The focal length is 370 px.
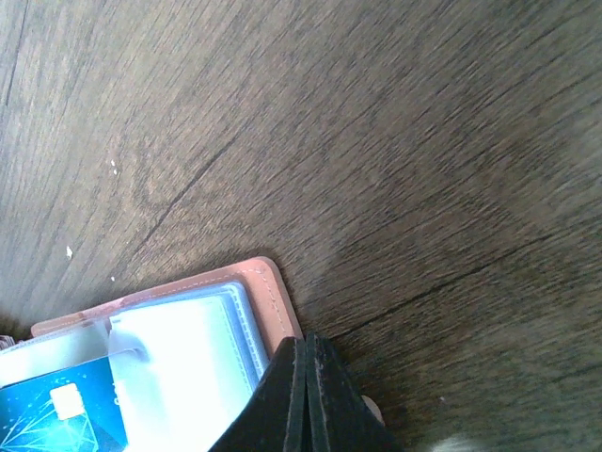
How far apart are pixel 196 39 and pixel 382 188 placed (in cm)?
6.5

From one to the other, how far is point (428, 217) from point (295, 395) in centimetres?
4.3

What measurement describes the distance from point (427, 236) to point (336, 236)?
0.02m

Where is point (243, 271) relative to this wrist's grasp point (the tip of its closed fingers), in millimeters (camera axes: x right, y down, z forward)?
(-18, -21, 10)

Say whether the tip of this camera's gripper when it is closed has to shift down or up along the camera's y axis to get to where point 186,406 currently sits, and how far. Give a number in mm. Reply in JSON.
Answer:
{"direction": "down", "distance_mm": 24}

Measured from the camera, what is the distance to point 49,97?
0.485 ft

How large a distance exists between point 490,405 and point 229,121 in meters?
0.09

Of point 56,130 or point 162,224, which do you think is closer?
point 162,224

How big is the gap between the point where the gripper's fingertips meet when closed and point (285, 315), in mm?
12

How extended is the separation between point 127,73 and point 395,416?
126mm

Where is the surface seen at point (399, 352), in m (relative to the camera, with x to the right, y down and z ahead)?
(0.023, 0.029, 0.084)

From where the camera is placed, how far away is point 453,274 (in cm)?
7.3

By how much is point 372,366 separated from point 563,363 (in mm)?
39

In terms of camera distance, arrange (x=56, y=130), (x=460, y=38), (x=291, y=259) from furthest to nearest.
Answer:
1. (x=56, y=130)
2. (x=291, y=259)
3. (x=460, y=38)

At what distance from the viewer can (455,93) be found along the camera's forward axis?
0.07 meters

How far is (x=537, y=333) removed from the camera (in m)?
0.07

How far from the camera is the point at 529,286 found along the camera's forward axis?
2.61 inches

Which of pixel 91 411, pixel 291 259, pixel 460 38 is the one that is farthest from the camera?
pixel 91 411

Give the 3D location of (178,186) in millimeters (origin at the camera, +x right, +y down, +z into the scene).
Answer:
(-38, -12, 115)

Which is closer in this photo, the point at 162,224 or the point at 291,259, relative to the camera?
the point at 291,259

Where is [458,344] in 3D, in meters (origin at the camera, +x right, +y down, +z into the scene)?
(0.033, 0.025, 0.076)

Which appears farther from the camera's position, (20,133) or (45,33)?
(20,133)

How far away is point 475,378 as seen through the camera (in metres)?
0.07

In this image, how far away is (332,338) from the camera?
94 millimetres

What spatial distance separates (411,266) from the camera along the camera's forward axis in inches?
3.07

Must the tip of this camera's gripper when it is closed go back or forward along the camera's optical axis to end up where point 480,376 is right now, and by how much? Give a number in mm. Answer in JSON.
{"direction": "back", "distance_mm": 20}

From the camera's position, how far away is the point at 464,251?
2.80 inches
